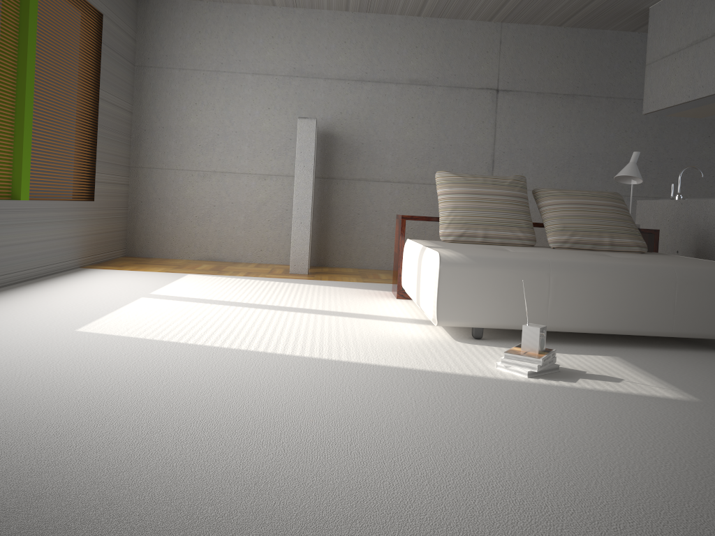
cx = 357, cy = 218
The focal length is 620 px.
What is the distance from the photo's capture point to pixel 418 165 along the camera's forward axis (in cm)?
764

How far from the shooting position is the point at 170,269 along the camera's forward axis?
647cm

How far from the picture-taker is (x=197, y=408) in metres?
2.25

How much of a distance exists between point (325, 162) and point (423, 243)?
319 cm

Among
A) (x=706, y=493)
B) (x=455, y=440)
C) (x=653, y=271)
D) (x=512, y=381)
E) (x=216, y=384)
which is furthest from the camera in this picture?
(x=653, y=271)

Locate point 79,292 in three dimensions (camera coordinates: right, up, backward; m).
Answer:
(-2.10, -0.56, -4.68)

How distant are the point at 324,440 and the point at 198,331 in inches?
67.7

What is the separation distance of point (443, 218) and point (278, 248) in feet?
10.1

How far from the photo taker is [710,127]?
7.80 meters

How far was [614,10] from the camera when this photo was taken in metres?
6.96

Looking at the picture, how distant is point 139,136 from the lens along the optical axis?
7.48 meters

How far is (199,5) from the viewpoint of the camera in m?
7.47

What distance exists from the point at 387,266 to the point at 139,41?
4.07 meters

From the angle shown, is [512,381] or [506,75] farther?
[506,75]

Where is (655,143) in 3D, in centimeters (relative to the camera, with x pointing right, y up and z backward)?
(376, 95, -777)

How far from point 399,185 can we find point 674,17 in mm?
3451

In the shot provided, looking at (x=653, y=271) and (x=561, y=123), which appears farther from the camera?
(x=561, y=123)

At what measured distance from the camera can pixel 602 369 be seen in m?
3.19

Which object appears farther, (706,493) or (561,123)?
(561,123)

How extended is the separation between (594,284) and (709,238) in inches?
99.5

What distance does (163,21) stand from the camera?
7455 millimetres

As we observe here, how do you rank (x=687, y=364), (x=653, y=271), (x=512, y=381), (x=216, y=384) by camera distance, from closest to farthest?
(x=216, y=384)
(x=512, y=381)
(x=687, y=364)
(x=653, y=271)

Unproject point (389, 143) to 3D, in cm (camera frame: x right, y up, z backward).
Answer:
(39, 93, -762)
